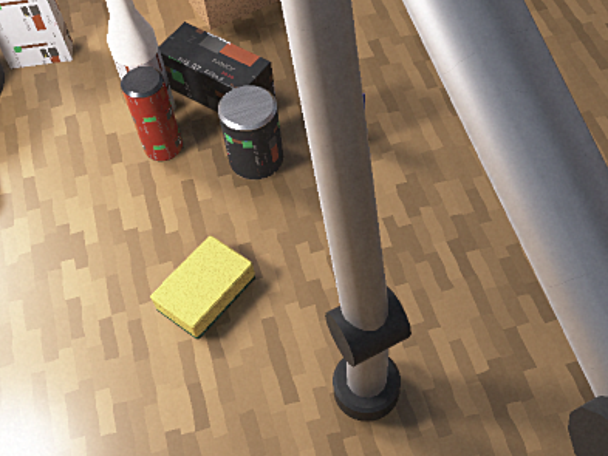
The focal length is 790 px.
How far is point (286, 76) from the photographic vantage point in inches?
45.87

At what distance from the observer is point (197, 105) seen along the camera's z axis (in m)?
1.143

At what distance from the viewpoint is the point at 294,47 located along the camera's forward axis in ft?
1.685

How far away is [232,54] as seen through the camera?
3.583 ft

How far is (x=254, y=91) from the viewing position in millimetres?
1003

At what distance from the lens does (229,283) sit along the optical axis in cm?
93.8

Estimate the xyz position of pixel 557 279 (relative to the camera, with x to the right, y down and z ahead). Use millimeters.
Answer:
(99, 20, 304)

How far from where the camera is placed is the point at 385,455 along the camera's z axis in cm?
84.9

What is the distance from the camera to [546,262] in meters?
0.306

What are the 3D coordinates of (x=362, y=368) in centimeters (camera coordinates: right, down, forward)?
(5.9, 14.1, 78.6)
